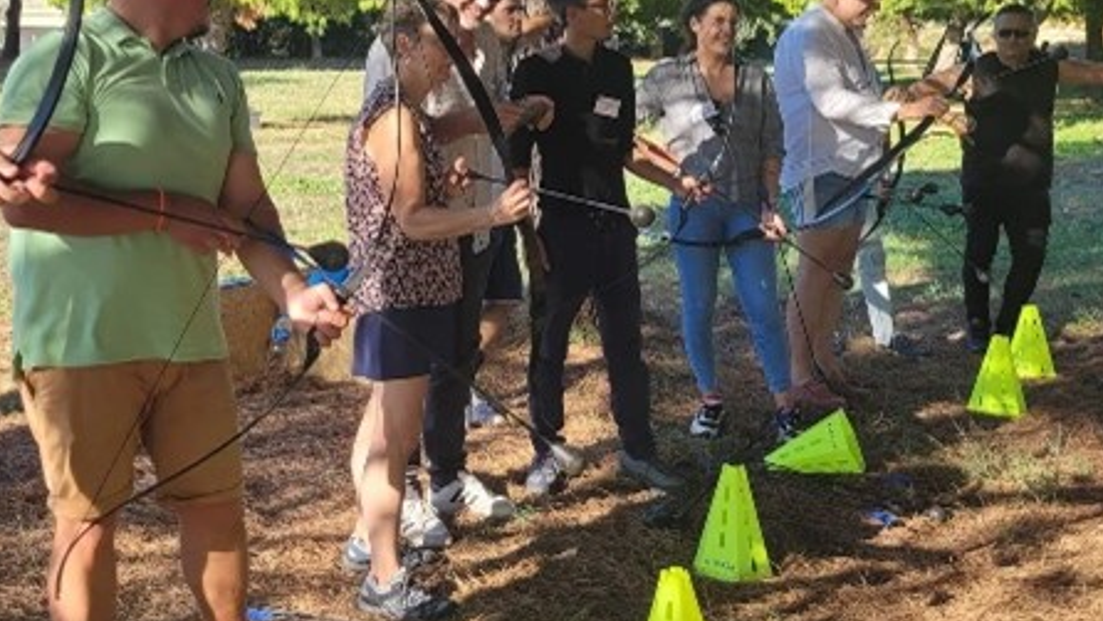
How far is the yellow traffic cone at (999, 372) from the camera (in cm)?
574.2
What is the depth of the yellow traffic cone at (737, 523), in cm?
409.4
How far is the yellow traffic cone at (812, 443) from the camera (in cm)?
494.5
